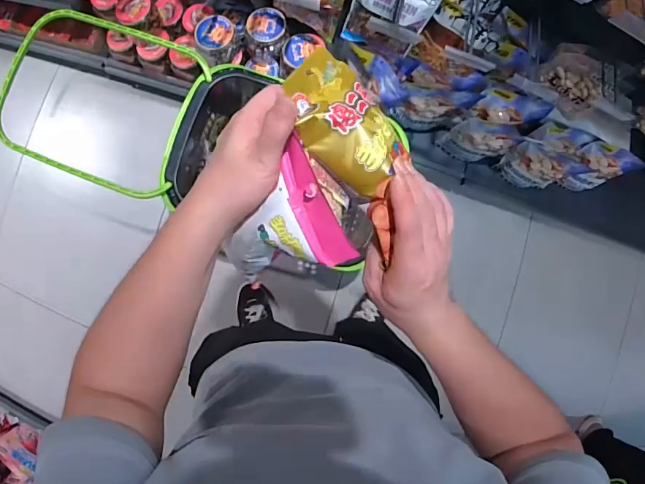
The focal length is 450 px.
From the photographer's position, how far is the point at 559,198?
137.6 cm

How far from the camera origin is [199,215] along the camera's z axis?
35.0 cm

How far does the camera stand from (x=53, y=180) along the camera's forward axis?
1.339 m

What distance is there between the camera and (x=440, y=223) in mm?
386

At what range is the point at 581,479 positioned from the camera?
300mm

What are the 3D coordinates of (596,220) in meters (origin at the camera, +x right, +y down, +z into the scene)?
(0.995, -0.052, 1.420)

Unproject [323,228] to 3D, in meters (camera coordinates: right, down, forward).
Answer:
(0.001, -0.011, 0.364)

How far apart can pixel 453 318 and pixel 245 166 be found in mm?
237

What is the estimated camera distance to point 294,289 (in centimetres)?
132.1

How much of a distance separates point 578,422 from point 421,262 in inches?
63.82

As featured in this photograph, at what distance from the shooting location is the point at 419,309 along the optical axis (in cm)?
38.9

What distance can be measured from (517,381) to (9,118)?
5.388 feet

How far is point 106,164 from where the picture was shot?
1.285 m

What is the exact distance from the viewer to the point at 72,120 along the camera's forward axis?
127.6cm

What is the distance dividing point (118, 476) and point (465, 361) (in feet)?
0.976

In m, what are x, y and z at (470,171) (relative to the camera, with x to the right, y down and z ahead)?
(0.456, -0.211, 1.319)
